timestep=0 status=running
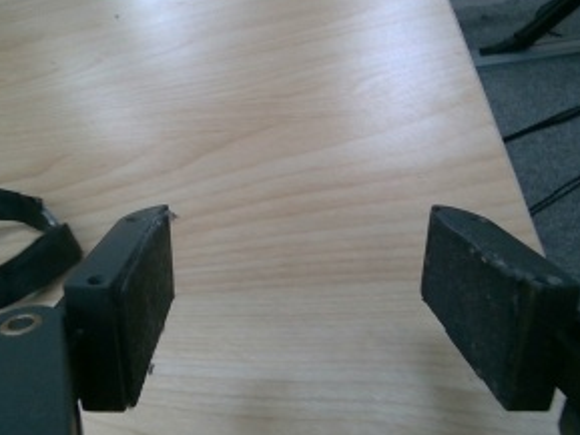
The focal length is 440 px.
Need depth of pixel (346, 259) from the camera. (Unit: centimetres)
Maybe 14.4 centimeters.

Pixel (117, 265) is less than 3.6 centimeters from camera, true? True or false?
false

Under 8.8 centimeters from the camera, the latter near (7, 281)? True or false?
false

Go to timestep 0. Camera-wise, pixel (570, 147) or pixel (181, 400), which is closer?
That would be pixel (181, 400).

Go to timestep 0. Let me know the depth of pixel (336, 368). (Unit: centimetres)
Roughly 12.3 centimeters from the viewpoint.

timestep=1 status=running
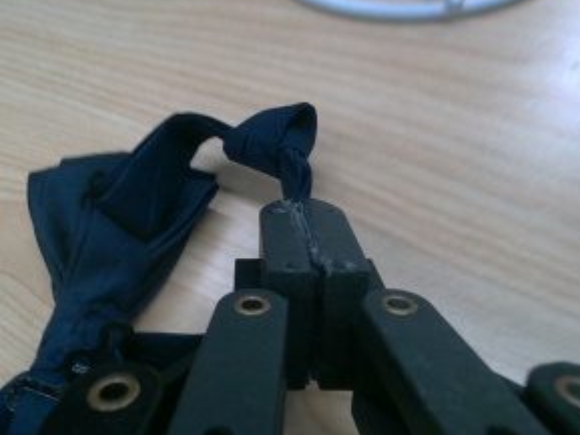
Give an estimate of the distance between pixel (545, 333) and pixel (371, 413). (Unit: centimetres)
About 5.3 centimeters apart.

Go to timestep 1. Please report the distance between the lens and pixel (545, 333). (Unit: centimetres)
I'd estimate 10.2 centimeters.

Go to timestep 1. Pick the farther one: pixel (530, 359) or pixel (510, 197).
I think pixel (510, 197).

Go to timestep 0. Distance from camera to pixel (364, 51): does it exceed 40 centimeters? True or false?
false

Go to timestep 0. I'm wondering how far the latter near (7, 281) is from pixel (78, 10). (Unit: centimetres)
Approximately 28.6 centimeters.

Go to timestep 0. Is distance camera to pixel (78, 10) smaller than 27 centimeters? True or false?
false

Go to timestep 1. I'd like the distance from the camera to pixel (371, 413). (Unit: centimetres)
Around 7.3 centimeters.

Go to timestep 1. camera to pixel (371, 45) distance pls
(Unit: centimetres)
I'd estimate 16.0 centimeters.

